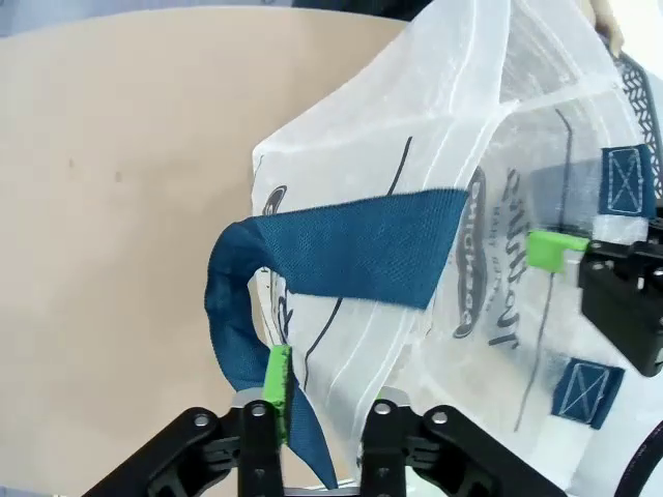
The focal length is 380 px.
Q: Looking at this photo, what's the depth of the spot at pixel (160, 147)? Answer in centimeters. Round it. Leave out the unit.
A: 35
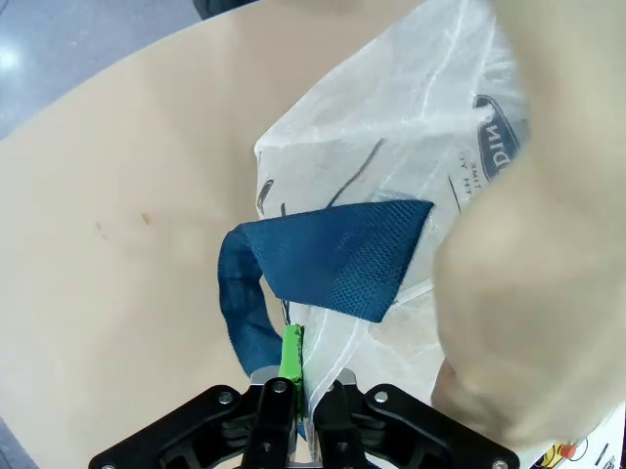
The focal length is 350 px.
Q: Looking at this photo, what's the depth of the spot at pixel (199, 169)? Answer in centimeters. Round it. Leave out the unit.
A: 38
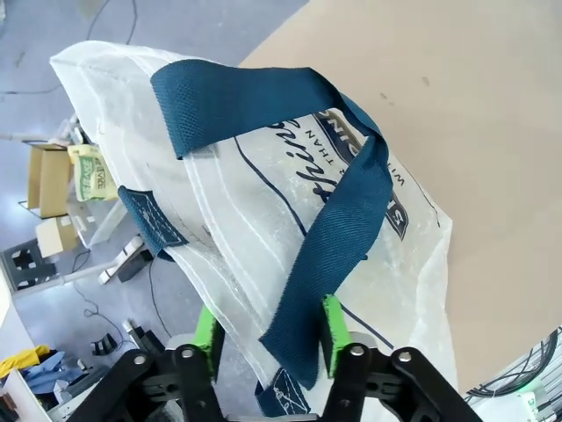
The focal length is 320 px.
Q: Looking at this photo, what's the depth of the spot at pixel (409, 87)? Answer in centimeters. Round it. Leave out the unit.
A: 36
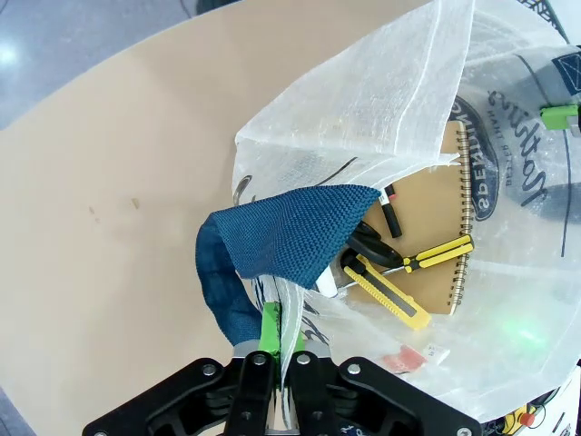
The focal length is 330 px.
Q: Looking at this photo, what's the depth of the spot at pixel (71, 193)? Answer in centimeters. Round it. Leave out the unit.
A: 35
